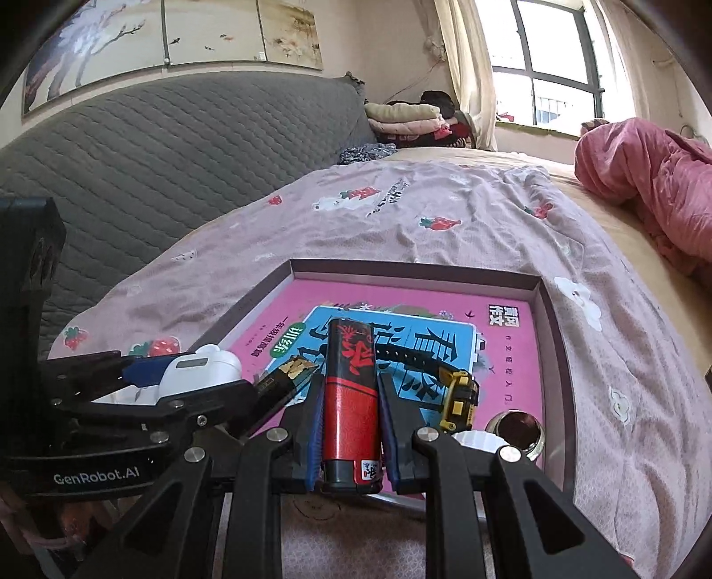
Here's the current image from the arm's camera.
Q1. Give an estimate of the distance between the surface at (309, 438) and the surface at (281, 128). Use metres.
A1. Around 1.178m.

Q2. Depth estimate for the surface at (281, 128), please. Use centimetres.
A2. Roughly 90.9cm from the viewpoint.

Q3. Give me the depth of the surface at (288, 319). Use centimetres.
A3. Depth: 29.0cm.

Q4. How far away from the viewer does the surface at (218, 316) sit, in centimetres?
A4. It's roughly 31.8cm from the lens.

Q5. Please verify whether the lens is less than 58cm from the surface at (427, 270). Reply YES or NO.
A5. YES.

